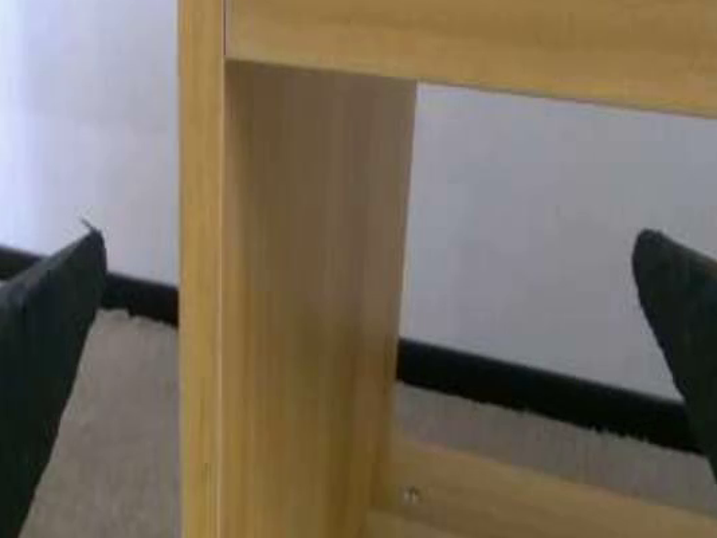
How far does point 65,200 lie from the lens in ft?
3.384

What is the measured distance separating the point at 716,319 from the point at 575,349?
817 mm

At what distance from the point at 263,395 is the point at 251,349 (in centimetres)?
2.9

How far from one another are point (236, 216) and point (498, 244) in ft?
2.146

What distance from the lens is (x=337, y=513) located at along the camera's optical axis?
49.3 centimetres

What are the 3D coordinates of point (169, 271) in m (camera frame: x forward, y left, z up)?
(1.008, 0.297, -0.003)

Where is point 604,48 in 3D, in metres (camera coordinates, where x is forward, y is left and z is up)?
(0.181, -0.067, 0.045)

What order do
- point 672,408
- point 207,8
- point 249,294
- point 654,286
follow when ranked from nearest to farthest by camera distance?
point 654,286
point 207,8
point 249,294
point 672,408

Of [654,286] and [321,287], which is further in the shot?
[321,287]

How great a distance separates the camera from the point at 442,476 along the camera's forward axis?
63.1 cm

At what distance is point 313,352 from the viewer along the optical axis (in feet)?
1.284

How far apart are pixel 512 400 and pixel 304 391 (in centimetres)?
59.1

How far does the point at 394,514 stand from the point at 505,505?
106 mm

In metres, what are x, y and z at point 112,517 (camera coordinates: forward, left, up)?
(0.700, 0.270, -0.204)

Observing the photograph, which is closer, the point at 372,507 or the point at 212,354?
the point at 212,354

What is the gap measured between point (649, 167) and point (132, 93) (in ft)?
2.341

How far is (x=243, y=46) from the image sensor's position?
20.8cm

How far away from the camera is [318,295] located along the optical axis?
38.5cm

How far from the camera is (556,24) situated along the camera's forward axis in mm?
182

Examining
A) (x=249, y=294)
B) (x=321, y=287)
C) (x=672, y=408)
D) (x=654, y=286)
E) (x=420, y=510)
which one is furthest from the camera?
(x=672, y=408)

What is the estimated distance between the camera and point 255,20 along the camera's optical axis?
20.4 centimetres

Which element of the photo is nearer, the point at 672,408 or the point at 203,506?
the point at 203,506

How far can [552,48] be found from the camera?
0.604ft
